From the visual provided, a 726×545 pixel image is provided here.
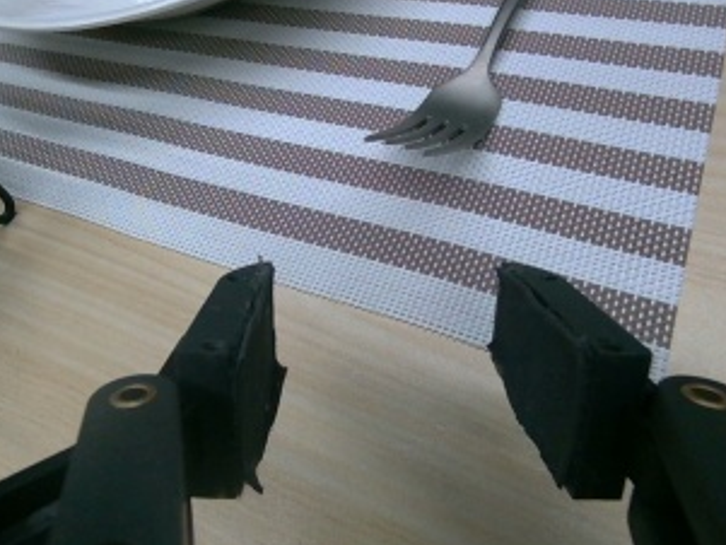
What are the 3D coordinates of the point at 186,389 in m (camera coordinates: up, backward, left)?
(-0.015, -0.068, 0.023)

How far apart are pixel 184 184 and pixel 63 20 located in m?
0.066

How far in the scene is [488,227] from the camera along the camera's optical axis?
14.4 centimetres

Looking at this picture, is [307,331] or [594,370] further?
[307,331]

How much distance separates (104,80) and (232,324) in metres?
0.178

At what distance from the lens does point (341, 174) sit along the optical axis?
162mm

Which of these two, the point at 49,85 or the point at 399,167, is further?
the point at 49,85

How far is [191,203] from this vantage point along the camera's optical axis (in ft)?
0.542

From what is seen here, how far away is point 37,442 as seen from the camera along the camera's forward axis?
13.3 cm

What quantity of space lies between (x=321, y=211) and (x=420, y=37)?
0.081m

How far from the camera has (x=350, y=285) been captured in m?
0.142

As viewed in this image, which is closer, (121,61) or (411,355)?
(411,355)

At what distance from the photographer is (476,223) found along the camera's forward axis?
0.146 meters

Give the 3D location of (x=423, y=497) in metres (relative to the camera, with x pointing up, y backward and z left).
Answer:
(-0.049, -0.114, -0.013)

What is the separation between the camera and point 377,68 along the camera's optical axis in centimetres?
18.4

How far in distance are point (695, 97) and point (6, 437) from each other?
0.216m

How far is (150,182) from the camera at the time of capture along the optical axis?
173 mm
